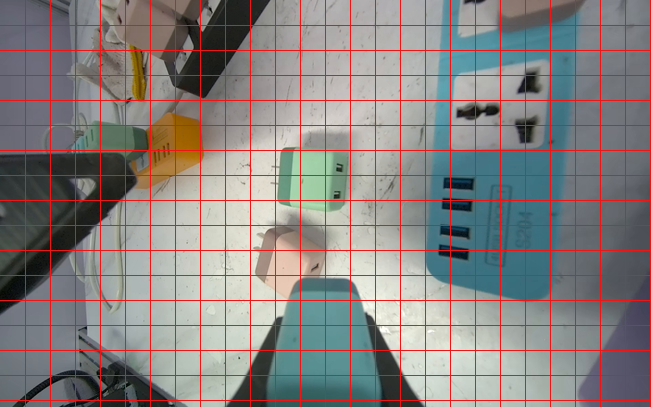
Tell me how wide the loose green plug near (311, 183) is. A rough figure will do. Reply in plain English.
0.05 m, roughly.
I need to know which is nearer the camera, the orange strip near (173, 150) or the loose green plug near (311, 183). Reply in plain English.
It's the loose green plug.
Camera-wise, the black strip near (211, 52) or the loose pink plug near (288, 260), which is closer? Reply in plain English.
Closer: the loose pink plug
